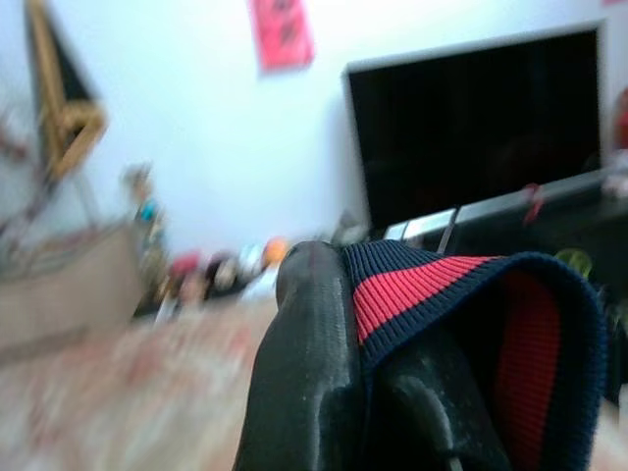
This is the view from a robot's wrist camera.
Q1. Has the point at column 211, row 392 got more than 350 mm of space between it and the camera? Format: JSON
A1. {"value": true}

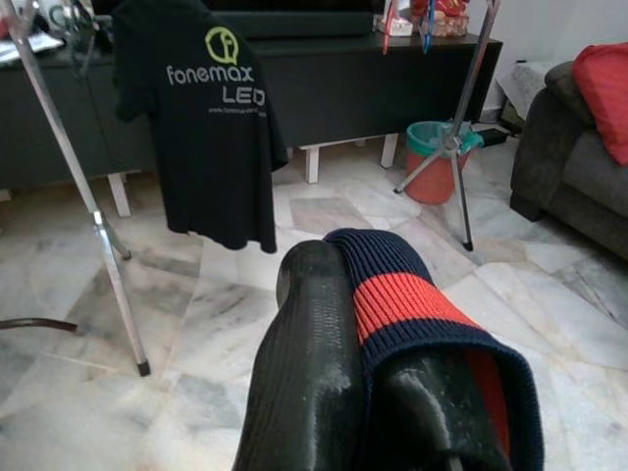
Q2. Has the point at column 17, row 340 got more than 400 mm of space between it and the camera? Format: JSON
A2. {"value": true}

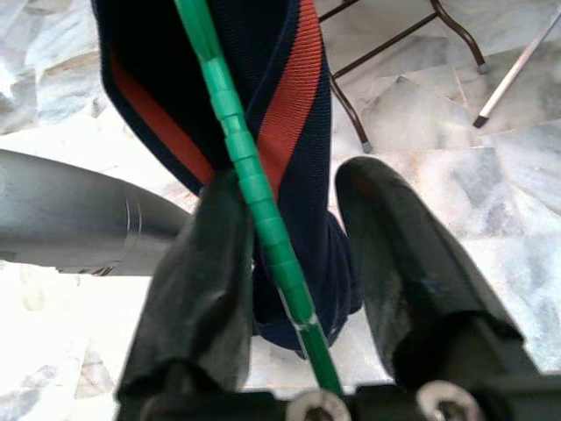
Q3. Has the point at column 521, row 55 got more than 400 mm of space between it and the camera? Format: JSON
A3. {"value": true}

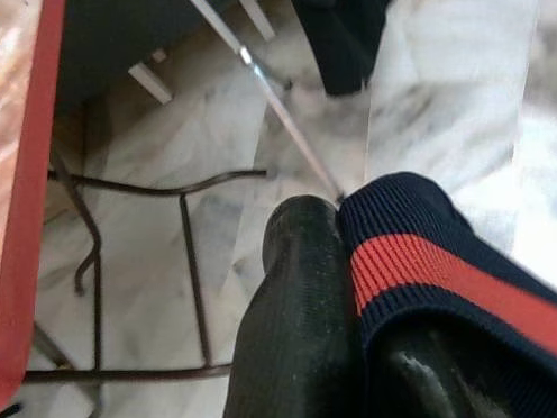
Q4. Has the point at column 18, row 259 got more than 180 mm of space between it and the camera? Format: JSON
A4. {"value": true}

